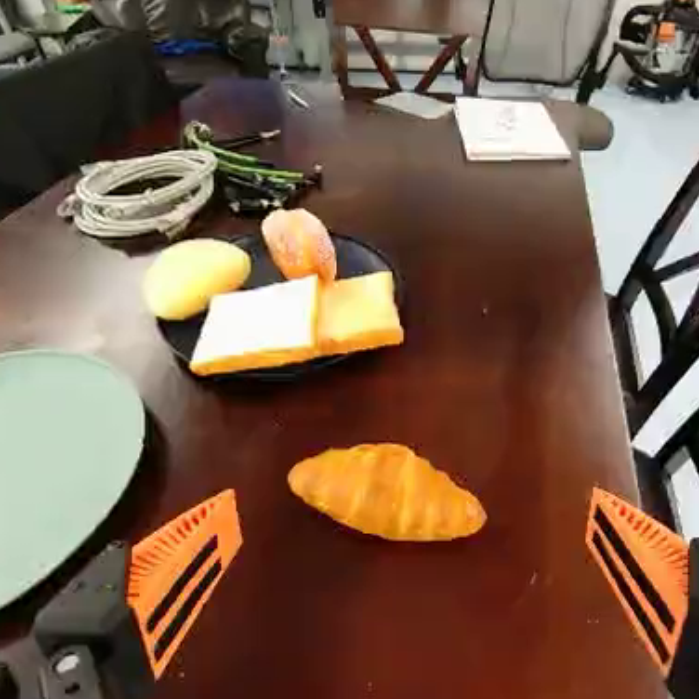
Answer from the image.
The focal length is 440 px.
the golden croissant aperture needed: 6.5 cm
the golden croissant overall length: 12.6 cm
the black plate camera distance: 40.4 cm
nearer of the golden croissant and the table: the golden croissant
